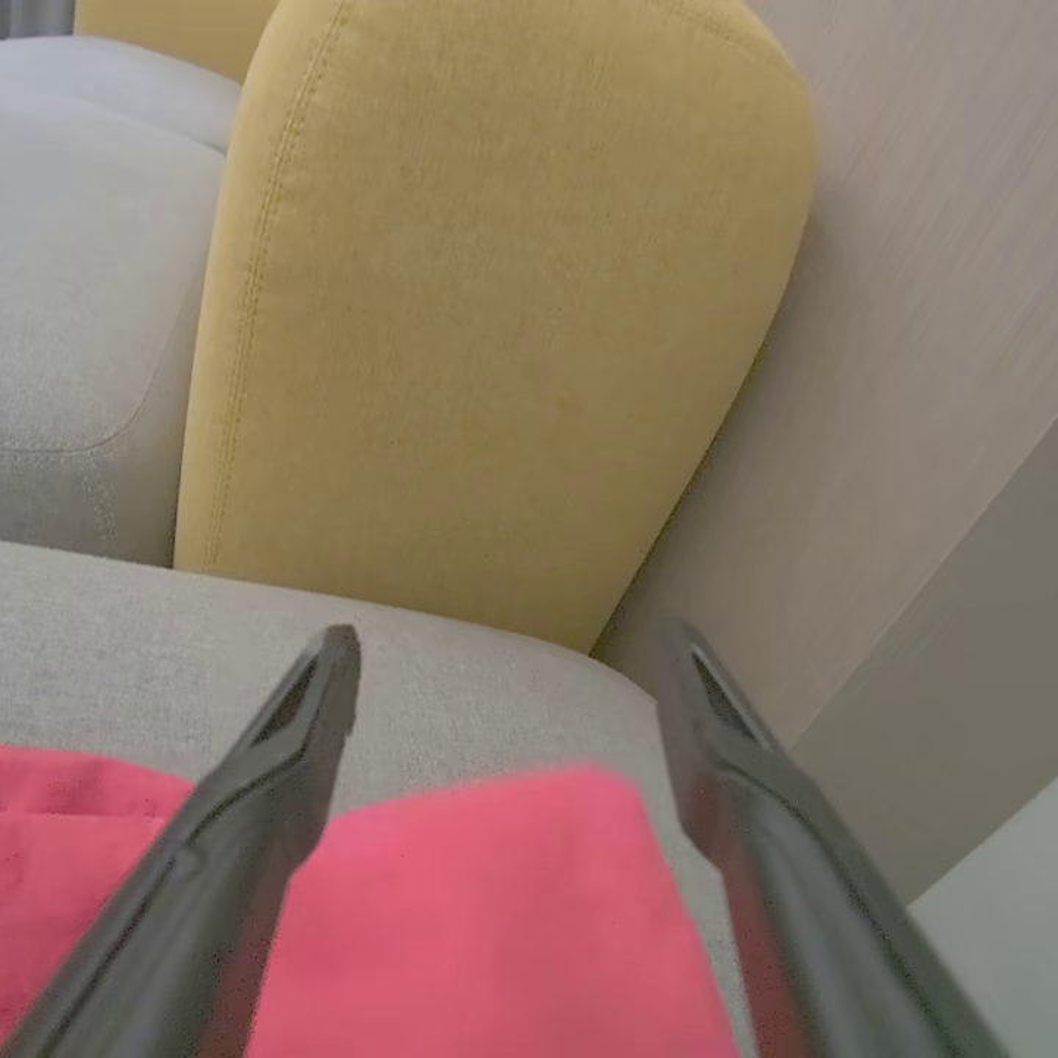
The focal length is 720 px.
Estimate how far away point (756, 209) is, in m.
0.37
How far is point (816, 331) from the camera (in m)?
0.41
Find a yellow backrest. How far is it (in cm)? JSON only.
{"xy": [510, 222], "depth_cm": 33.9}
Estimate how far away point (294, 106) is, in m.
0.32
